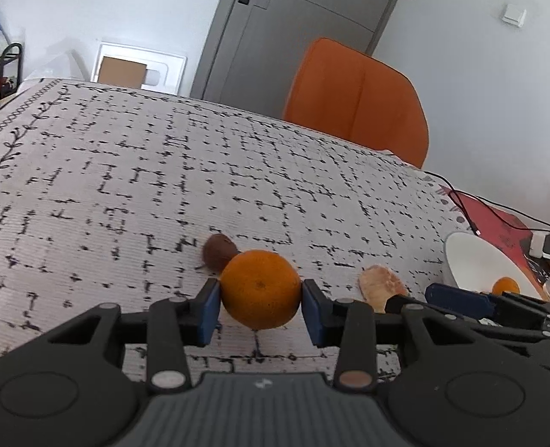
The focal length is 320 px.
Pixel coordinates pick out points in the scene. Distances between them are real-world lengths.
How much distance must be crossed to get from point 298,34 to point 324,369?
163.9cm

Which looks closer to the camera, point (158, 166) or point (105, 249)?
point (105, 249)

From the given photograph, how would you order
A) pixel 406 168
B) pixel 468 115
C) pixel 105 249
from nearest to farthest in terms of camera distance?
pixel 105 249 → pixel 406 168 → pixel 468 115

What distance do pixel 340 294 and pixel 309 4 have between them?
1.600 m

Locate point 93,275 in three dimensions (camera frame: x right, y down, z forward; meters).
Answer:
(-0.107, 0.032, 0.166)

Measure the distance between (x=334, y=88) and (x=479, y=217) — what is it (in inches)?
17.43

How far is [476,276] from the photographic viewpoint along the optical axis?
1.048 feet

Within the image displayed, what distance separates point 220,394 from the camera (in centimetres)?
5.6

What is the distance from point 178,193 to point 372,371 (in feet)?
0.720

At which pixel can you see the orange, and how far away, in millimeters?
(261,289), 139 millimeters

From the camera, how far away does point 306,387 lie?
0.059 m

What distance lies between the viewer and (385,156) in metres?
0.553

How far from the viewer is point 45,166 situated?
21.3 centimetres

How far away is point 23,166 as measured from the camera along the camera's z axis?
201 millimetres

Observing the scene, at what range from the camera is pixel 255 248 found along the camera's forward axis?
24.1 cm

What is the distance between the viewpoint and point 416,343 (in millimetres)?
74

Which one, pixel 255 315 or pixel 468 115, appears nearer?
pixel 255 315

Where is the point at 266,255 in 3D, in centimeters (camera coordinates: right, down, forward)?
(-0.4, 1.5, 15.0)
